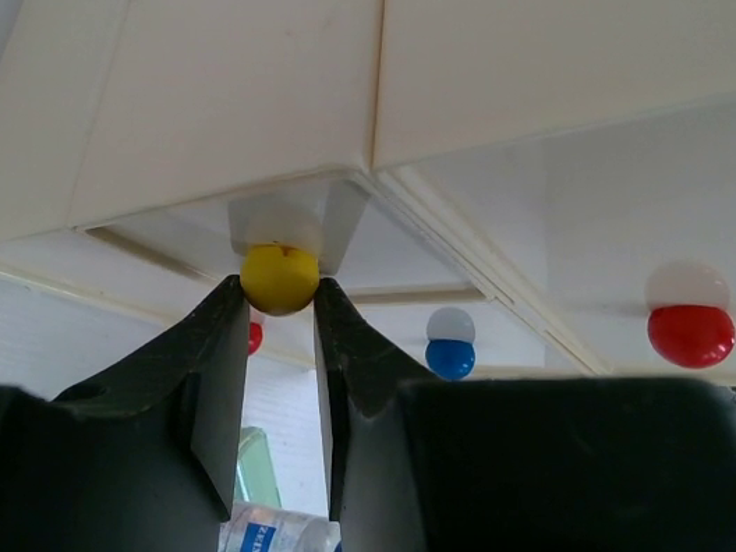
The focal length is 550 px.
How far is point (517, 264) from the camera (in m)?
0.123
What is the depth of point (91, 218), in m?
0.123
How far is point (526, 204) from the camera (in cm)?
9.3
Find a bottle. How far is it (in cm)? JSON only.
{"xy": [259, 530], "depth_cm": 20.1}
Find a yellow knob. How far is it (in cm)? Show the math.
Position in the image: (278, 275)
Edges: (240, 273), (317, 288)
Size in the image = √((317 - 240)² + (288 - 273)²) = 78 px
True size ≈ 1.9 cm
Distance = focal length · true size / size in the image = 550 · 1.9 / 78 = 13.4 cm
